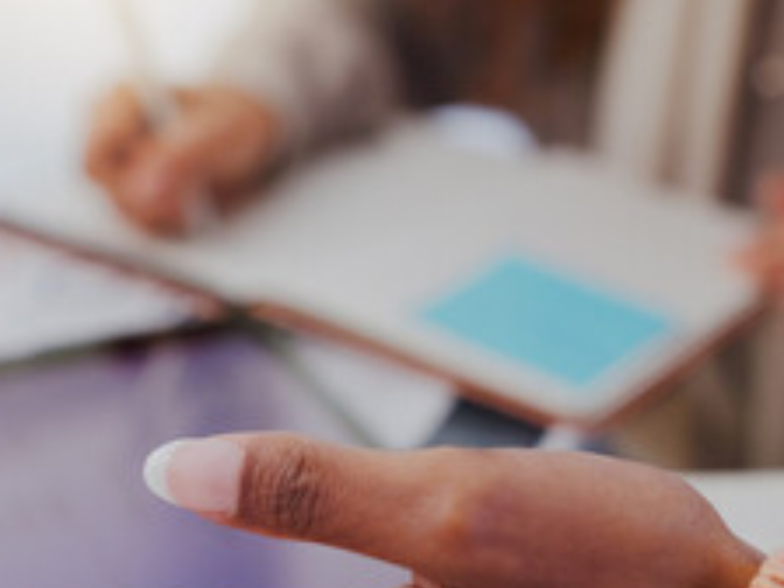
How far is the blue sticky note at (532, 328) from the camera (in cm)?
62.0
